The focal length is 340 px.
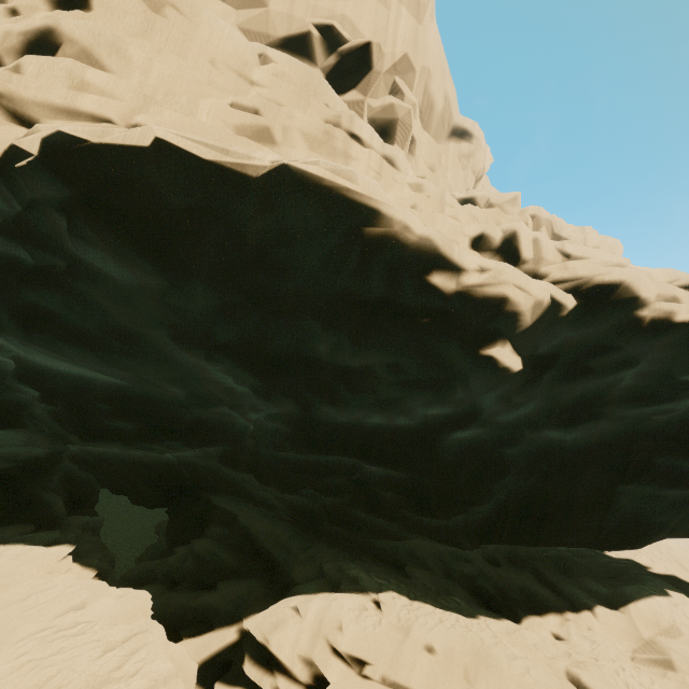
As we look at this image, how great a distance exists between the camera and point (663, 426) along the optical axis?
9.86 m

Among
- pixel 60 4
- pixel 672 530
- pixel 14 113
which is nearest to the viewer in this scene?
pixel 14 113

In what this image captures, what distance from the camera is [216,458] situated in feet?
40.3

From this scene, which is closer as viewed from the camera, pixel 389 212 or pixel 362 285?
pixel 389 212

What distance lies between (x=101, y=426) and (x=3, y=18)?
400 inches

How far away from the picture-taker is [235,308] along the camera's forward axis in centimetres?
660

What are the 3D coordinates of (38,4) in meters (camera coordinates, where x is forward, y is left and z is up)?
(7.72, 6.87, 7.61)

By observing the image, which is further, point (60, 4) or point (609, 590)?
point (609, 590)

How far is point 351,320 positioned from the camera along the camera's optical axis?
259 inches

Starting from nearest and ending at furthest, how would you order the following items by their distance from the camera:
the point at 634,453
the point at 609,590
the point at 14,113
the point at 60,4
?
the point at 14,113
the point at 60,4
the point at 634,453
the point at 609,590

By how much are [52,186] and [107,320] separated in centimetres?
286

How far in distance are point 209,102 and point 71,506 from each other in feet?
42.2

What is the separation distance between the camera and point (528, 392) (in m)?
8.05

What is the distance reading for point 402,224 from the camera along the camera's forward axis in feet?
18.5

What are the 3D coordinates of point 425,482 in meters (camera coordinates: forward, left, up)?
(9.48, -2.24, -3.81)

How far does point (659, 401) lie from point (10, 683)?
41.8 ft

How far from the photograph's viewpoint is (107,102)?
614cm

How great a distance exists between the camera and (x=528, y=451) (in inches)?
427

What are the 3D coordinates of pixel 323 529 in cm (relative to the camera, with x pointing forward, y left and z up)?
(1286, 78, -689)

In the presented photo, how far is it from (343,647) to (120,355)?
7748 millimetres

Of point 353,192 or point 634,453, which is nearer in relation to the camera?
point 353,192

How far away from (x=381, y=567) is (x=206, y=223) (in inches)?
465

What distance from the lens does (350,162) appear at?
9555mm
